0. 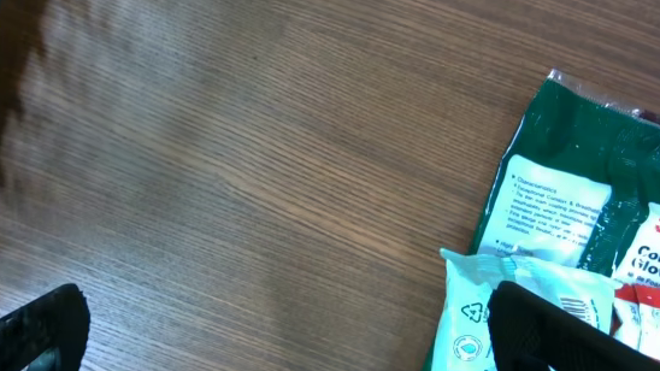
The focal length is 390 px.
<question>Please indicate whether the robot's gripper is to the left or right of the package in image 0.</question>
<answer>Left</answer>
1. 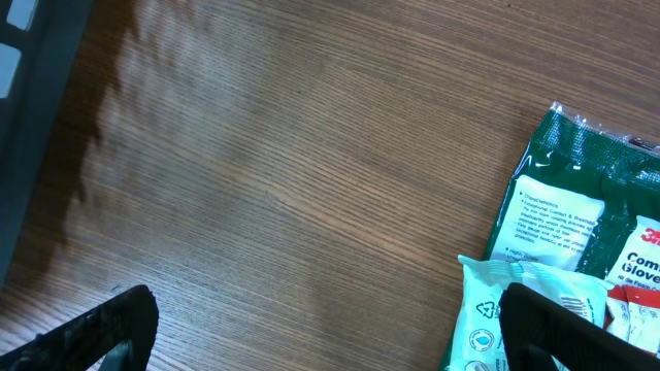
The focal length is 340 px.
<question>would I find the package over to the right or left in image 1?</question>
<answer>Right</answer>
